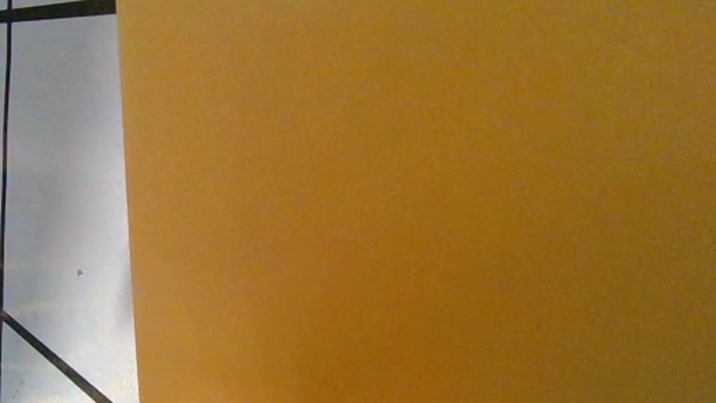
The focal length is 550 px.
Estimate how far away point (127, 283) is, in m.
0.135
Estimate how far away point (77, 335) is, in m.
0.156
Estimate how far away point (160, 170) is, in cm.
10.1
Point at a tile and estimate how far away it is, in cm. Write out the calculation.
Position in the image: (69, 287)
Endpoints: (51, 21), (72, 363)
Span in the image = √((72 - 51)² + (363 - 21)²) = 343 px
Real span ≈ 9.7 cm
Distance from the camera = focal length × real span / span in the image = 550 × 9.7 / 343 = 15.6 cm
